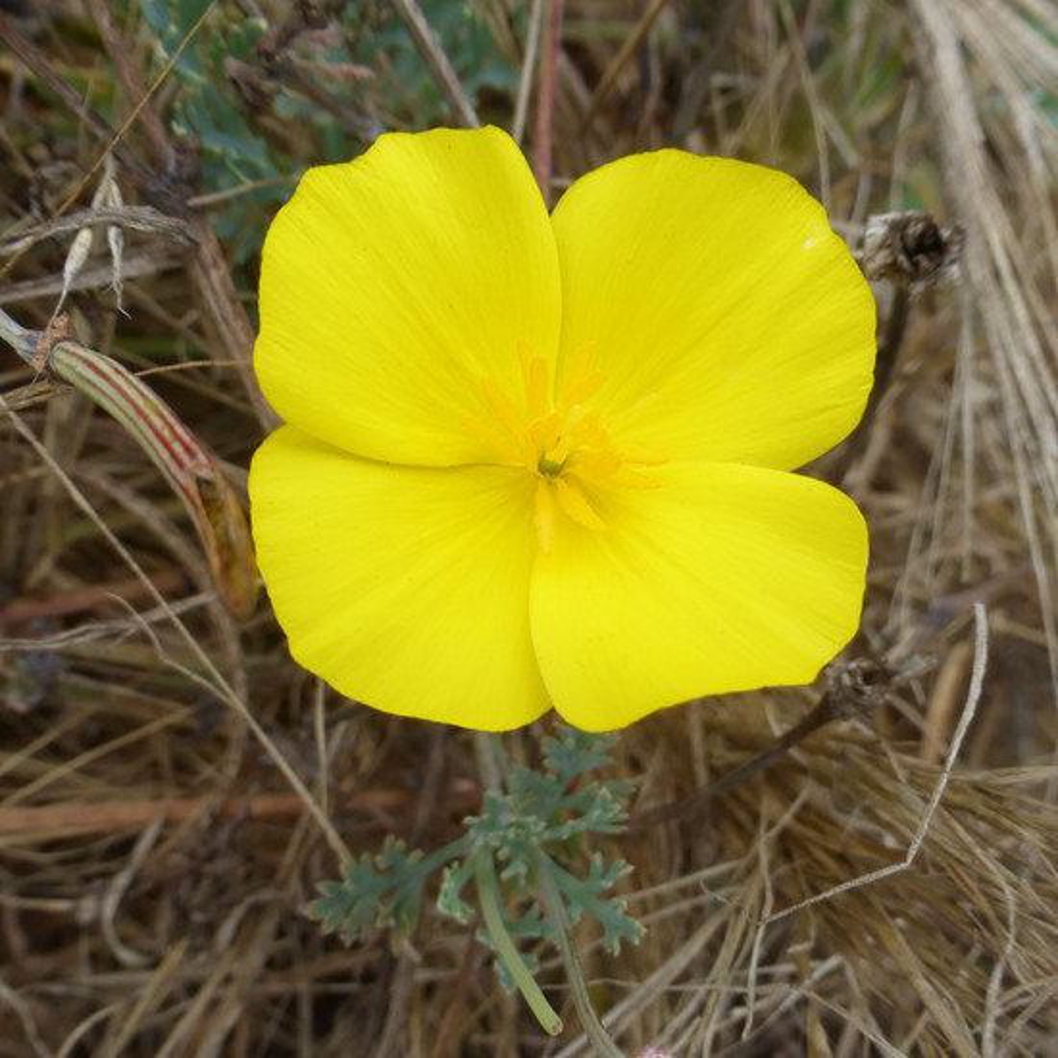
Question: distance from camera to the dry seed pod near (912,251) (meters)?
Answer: Its depth is about 0.157 m.

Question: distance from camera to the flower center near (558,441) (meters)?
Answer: Its depth is about 0.150 m.

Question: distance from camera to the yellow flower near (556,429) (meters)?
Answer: Its depth is about 0.147 m.

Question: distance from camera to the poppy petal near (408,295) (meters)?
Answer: Its depth is about 0.145 m.

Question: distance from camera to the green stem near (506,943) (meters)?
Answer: Its depth is about 0.148 m.

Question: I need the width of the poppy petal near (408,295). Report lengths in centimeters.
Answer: The poppy petal near (408,295): about 3.0 cm.

